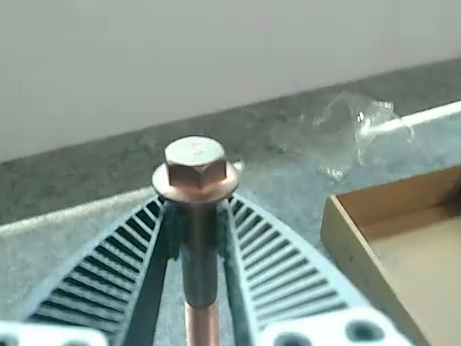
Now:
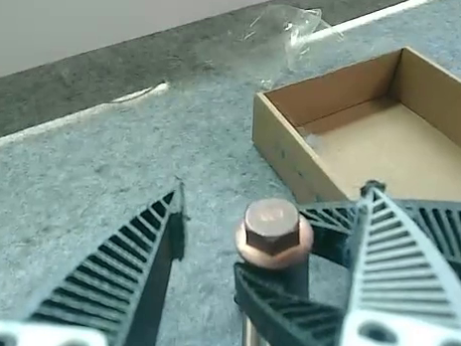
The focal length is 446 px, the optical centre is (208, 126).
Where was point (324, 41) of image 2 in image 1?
[394, 135]
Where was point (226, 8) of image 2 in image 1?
[300, 89]
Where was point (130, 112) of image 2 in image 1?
hidden
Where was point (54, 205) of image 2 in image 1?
hidden
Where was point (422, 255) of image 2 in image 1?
on the gripper
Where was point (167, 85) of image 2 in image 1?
[243, 165]
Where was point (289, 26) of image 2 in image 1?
[361, 116]
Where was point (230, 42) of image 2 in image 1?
[303, 125]
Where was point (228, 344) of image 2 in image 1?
out of view
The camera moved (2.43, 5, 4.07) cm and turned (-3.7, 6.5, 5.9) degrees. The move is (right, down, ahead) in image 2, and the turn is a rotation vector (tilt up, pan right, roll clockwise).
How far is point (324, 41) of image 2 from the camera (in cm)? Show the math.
In image 1: (394, 135)
Lens distortion: small
Without the rotation = (394, 135) rotated by (3.7, -6.5, -5.9) degrees = (336, 90)
Shift in y = 90 - 41 = 49 px
Pixels from centre = 90 - 126 = -36 px
Depth = (focal length · move down - pixels from centre · move ahead) / shift = (446 · 5 - (-36) · 4.07) / 49 = (2230 - (-146.52)) / 49 = 2376.52 / 49 = 48.5 cm
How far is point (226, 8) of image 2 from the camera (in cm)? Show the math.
In image 1: (300, 89)
Lens distortion: small
Without the rotation = (300, 89) rotated by (3.7, -6.5, -5.9) degrees = (243, 54)
Shift in y = 54 - 8 = 46 px
Pixels from centre = 54 - 126 = -72 px
Depth = (focal length · move down - pixels from centre · move ahead) / shift = (446 · 5 - (-72) · 4.07) / 46 = (2230 - (-293.04)) / 46 = 2523.04 / 46 = 54.8 cm
